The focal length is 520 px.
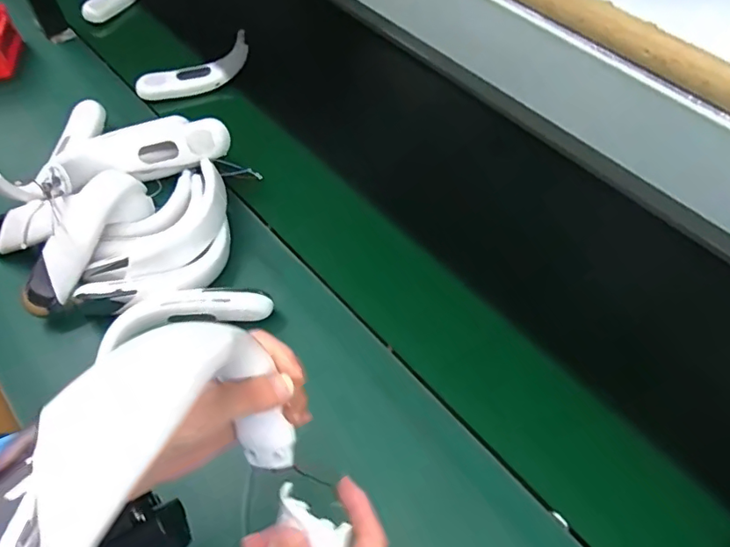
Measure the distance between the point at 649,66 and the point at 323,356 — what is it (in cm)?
50.6

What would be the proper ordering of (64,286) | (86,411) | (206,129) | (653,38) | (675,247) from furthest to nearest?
(675,247)
(206,129)
(64,286)
(653,38)
(86,411)

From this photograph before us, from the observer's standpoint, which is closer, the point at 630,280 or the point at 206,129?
the point at 206,129

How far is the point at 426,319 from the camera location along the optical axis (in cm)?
98.2

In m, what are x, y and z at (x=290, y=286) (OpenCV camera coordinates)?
(-0.097, 0.017, 0.658)

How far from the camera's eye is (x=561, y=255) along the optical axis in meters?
0.886

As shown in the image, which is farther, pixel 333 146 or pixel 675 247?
pixel 333 146

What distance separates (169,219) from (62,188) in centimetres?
13.2

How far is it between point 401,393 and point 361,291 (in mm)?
371

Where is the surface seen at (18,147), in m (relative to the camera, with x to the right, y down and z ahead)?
(-0.671, -0.244, 0.945)

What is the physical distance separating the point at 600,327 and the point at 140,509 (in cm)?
78.1

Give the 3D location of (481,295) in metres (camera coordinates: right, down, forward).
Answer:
(0.199, 0.039, 0.941)

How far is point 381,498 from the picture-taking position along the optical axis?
60.5 cm

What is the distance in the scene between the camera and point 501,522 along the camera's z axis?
1.821ft

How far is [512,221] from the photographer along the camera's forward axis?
881mm

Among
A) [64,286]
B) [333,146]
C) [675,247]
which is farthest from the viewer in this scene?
[333,146]

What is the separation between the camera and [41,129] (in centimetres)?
93.3

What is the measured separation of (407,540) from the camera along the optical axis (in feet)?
1.878

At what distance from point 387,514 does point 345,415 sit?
124 mm

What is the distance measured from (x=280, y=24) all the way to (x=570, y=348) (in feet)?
2.325

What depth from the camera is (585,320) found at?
0.904m

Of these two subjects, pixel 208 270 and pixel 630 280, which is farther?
pixel 630 280

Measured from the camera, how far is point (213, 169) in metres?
0.698
